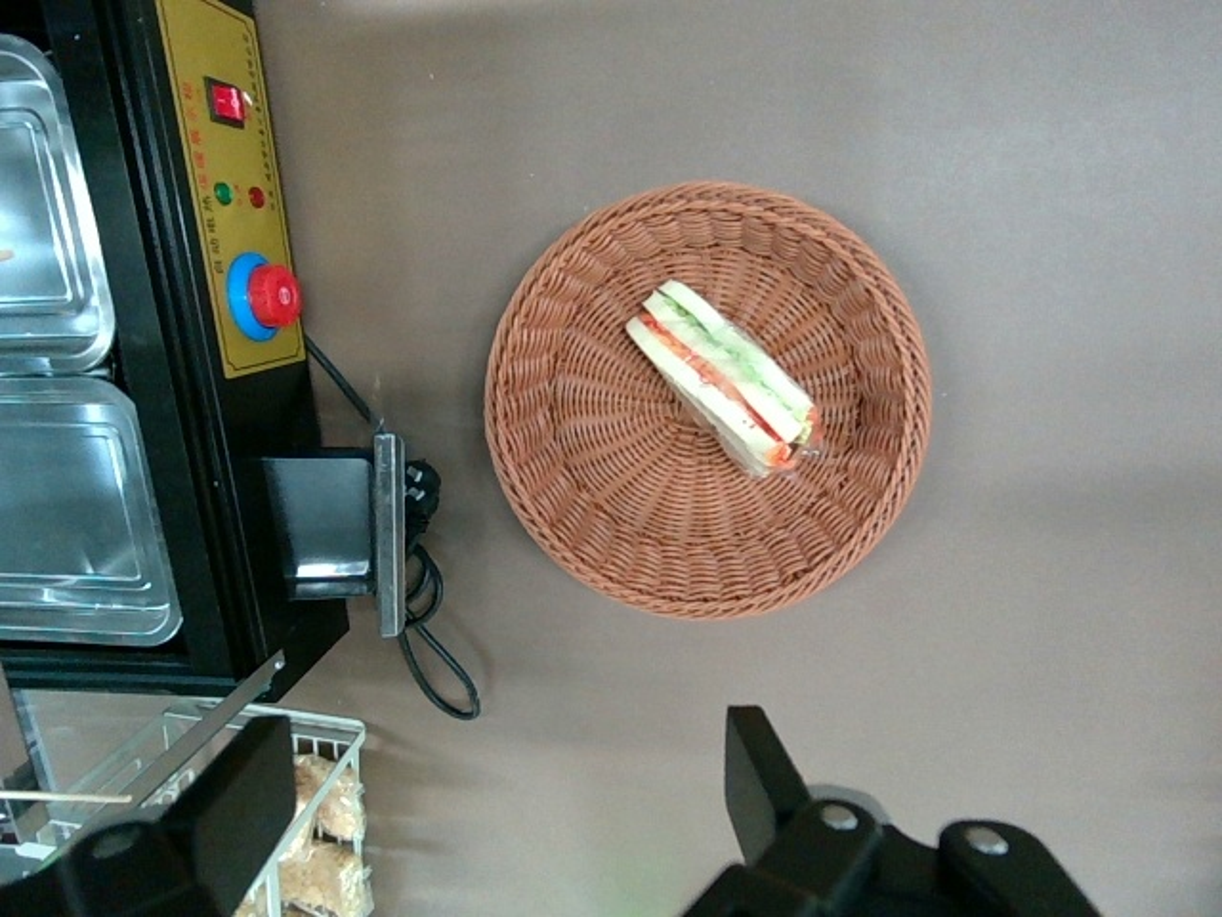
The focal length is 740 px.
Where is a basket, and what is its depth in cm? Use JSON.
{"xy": [571, 478], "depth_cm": 55.7}
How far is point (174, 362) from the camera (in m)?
0.444
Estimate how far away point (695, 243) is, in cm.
49.6
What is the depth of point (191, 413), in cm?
45.7
